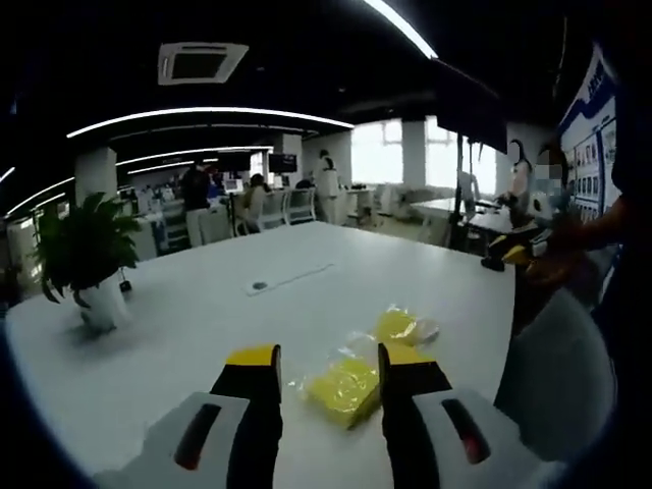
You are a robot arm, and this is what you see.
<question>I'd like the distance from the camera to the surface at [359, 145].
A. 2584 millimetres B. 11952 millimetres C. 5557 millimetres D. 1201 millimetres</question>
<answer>C.</answer>
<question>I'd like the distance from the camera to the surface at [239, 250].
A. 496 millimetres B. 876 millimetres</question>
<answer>B.</answer>
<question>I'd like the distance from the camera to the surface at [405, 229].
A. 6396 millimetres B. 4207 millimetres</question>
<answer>B.</answer>
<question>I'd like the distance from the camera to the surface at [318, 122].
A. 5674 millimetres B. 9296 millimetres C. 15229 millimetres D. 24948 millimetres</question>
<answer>A.</answer>
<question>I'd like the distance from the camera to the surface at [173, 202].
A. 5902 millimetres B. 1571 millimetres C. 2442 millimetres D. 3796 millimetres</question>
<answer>C.</answer>
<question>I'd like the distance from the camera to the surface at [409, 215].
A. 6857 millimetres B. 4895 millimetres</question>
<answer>B.</answer>
